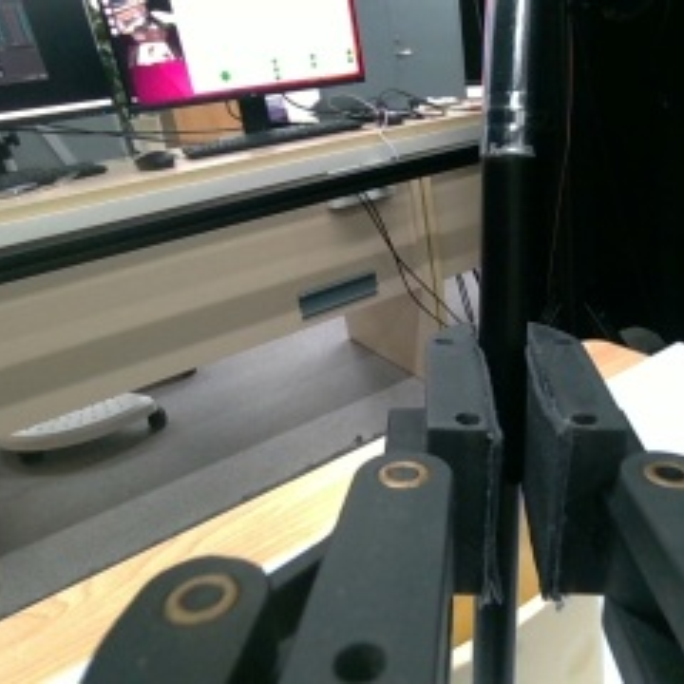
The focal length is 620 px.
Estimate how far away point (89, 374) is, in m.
1.288
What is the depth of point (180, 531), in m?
1.414
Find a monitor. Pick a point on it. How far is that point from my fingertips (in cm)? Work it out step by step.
Where the fingertips would meet: at (487, 382), depth ≈ 11.4 cm
Monitor: at (203, 49), depth ≈ 152.8 cm
Forward = object depth − fingertip depth = 152.8 − 11.4 = 141.4 cm
Right of the fingertips ≈ -58.3 cm
Down from the fingertips ≈ -73.3 cm
Total distance = √(forward² + right² + down²) = √(141.4² + (-58.3)² + (-73.3)²) = 169.6 cm
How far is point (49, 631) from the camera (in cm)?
36.5
